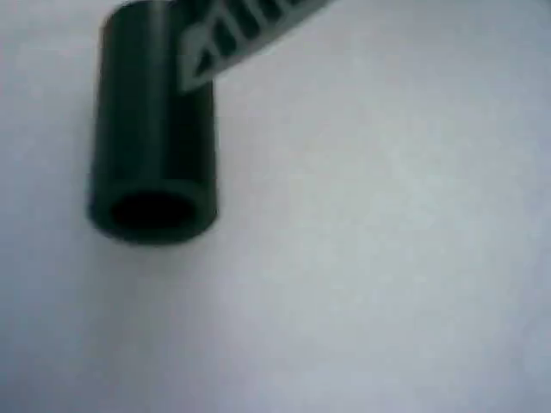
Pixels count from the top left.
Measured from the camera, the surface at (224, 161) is 16.1 cm away.
